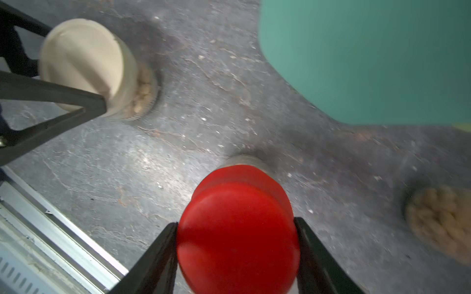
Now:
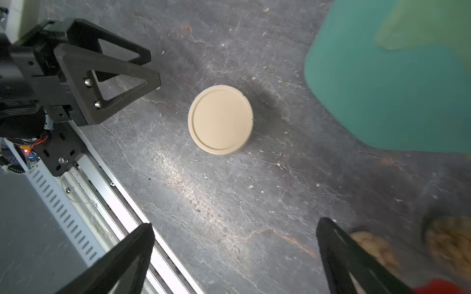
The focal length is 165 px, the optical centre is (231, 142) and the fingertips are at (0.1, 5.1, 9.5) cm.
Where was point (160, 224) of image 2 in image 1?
[115, 249]
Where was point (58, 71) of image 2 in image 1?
out of view
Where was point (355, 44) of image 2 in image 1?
out of view
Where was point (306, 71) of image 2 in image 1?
[263, 40]
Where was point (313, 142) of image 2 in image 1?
[280, 126]
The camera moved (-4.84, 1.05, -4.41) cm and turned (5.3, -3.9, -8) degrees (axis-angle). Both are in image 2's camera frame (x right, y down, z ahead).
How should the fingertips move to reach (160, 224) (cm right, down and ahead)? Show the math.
Same point in image 1: (115, 249)
Lens distortion: small
With the camera's turn undone = (115, 249) rotated by (-5.3, 3.9, 8) degrees = (110, 249)
Shift in x = 110 - 160 = -50 px
Pixels from centre = 110 - 231 = -121 px
Depth = (focal length * move right - pixels from centre * move ahead) / shift = (165 * (-4.84) - (-121) * (-4.41)) / (-50) = (-798.6 - 533.61) / (-50) = -1332.21 / (-50) = 26.6 cm
Right of the camera ≈ -11.5 cm
Down from the camera ≈ 12.4 cm
Offset = (right, down, depth) - fingertips = (-11.5, 12.4, 26.6) - (0.1, 5.1, 9.5) = (-11.6, 7.3, 17.1) cm
Between the fingers? no
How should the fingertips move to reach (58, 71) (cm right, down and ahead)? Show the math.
Same point in image 1: out of view, so can't triangulate
Depth ≈ 14.8 cm
Right of the camera ≈ -15.6 cm
Down from the camera ≈ -5.9 cm
Offset = (right, down, depth) - fingertips = (-15.6, -5.9, 14.8) - (0.1, 5.1, 9.5) = (-15.7, -11.0, 5.3) cm
Between the fingers? no
